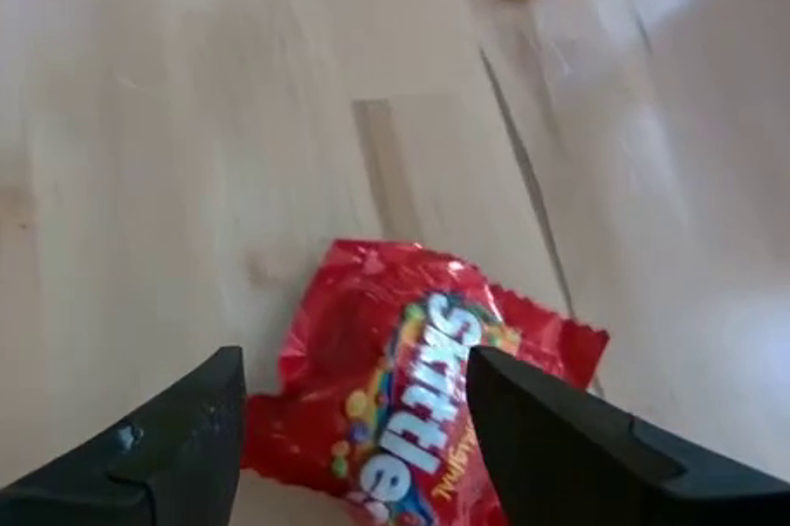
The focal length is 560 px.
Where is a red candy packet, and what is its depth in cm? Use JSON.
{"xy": [363, 433], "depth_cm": 11.6}
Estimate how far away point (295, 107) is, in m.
0.16
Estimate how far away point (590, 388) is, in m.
0.14
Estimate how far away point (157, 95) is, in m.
0.16
